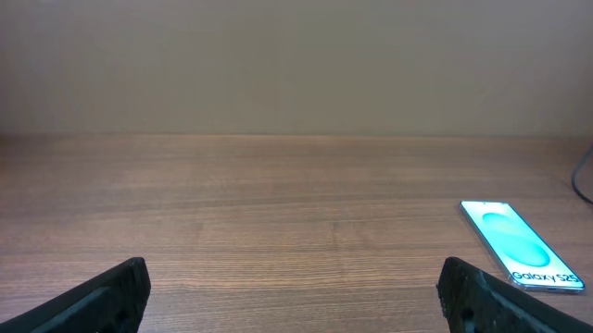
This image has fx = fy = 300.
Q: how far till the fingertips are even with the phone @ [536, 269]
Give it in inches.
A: That'd be 6.7 in.
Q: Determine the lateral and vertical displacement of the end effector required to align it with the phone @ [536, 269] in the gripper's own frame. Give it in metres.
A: Shift 0.258 m to the right and 0.168 m down.
